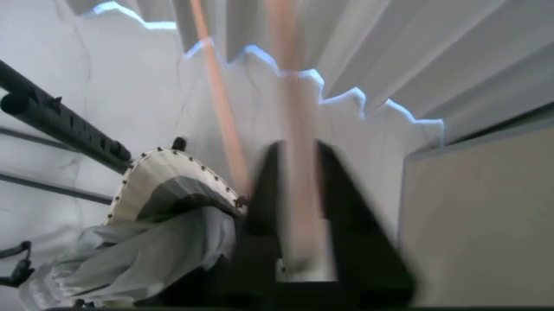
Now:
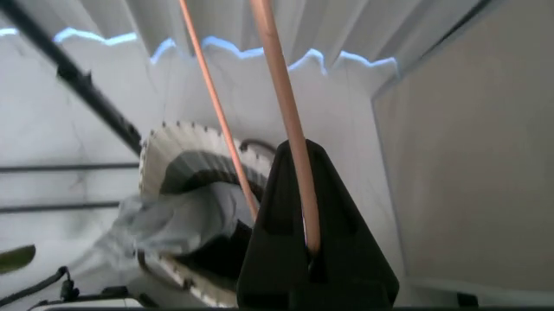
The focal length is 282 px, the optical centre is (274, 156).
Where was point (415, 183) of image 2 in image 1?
[426, 273]
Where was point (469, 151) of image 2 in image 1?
[504, 269]
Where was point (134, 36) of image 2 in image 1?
[174, 26]
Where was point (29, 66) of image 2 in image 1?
[62, 31]
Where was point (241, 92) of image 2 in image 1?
[267, 113]
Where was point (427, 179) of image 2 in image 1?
[442, 275]
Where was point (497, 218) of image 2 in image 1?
out of view
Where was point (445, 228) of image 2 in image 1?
out of view
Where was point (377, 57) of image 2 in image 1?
[425, 116]
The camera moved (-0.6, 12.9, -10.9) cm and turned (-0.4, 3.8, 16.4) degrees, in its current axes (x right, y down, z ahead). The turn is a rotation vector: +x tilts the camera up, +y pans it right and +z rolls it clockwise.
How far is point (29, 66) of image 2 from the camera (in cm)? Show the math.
Match in image 1: (62, 31)
Lens distortion: small
Without the rotation = (62, 31) rotated by (0.4, -3.8, -16.4) degrees = (1, 93)
Shift in x = 1 - 29 = -28 px
Pixels from centre = 1 - 274 = -273 px
Depth = (focal length · move right - pixels from centre · move ahead) / shift = (282 · (-0.6) - (-273) · (-10.9)) / (-28) = (-169.2 - 2975.7) / (-28) = -3144.9 / (-28) = 112.3 cm
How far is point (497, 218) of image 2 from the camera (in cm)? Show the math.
Match in image 1: out of view, so can't triangulate
Depth by eye ≈ 77.5 cm
